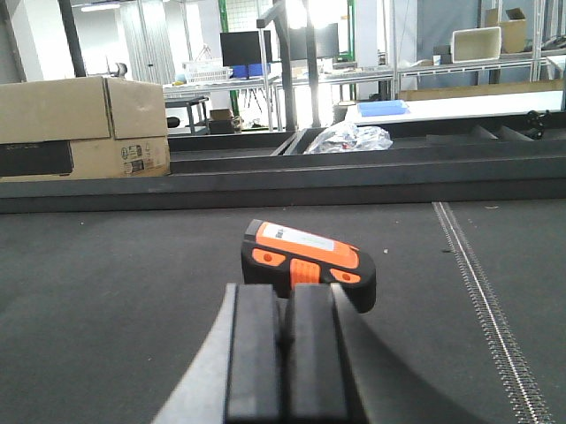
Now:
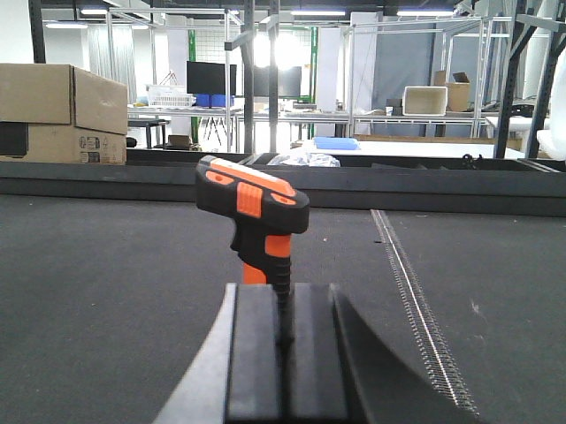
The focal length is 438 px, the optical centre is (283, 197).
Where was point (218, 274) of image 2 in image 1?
hidden
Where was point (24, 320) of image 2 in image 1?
[83, 385]
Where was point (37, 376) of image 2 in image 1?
out of view
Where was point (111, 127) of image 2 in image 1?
[151, 131]
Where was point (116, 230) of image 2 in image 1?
[166, 252]
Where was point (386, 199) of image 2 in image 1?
[449, 189]
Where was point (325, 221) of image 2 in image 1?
[383, 223]
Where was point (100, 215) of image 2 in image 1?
[149, 232]
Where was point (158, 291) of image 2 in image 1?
hidden
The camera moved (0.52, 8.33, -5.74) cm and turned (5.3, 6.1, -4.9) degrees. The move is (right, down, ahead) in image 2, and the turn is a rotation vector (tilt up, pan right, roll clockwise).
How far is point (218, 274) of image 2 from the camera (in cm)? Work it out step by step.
In image 1: hidden, so can't triangulate
Estimated depth ≈ 58.8 cm
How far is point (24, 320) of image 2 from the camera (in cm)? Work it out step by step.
In image 1: (83, 385)
Lens distortion: small
With the camera's turn undone = (83, 385) rotated by (-5.3, -6.1, 4.9) degrees = (-7, 426)
Shift in y = 426 - 320 = 106 px
Pixels from centre = 426 - 197 = 229 px
Depth = (focal length · move down - pixels from centre · move ahead) / shift = (438 · 8.33 - 229 · (-5.74)) / 106 = (3648.54 - (-1314.46)) / 106 = 4963 / 106 = 46.8 cm
